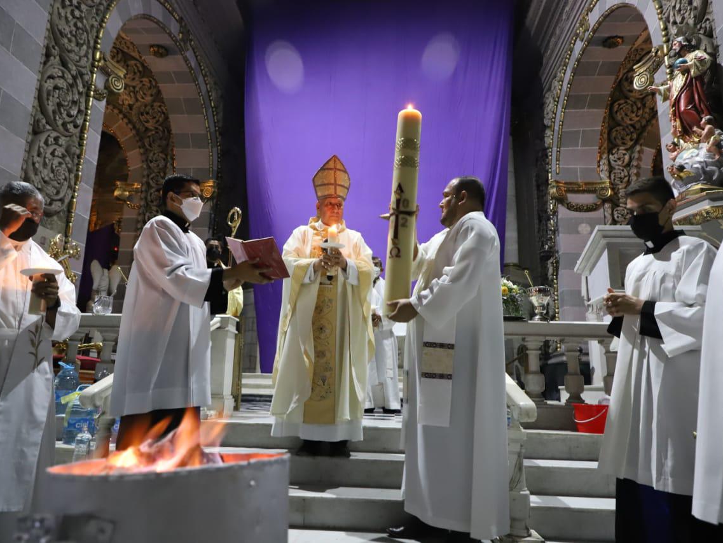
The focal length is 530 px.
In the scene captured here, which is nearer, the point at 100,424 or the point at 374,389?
the point at 100,424

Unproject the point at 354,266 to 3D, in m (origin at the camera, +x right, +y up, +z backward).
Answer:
(-0.05, 0.04, -4.07)

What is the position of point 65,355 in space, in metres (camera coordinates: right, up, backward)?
(-2.94, -0.84, -5.26)

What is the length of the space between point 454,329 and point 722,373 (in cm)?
135

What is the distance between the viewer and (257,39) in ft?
31.5

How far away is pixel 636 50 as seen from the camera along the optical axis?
8515 millimetres

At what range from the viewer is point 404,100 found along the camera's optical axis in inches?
348

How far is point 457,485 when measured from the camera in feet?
8.31

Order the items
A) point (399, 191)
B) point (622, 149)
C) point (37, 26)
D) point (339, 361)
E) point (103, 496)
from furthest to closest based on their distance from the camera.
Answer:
point (622, 149) → point (37, 26) → point (339, 361) → point (399, 191) → point (103, 496)

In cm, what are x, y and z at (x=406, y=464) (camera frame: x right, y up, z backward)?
(23, -98, -272)

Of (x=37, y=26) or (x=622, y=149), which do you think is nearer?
(x=37, y=26)

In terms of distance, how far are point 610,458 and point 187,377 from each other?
2.01 metres

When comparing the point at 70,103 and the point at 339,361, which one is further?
the point at 70,103

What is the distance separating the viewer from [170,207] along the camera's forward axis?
276 centimetres

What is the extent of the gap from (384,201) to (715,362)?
6923 millimetres

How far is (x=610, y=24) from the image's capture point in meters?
7.96

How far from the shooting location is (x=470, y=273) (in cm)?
265

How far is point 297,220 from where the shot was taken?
27.3ft

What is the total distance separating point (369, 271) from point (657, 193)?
2097 mm

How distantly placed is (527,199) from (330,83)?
4.73 m

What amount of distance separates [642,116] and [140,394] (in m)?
9.42

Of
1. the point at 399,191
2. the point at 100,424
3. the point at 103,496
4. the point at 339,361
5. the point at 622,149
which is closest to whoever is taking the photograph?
the point at 103,496

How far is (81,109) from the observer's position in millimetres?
5989
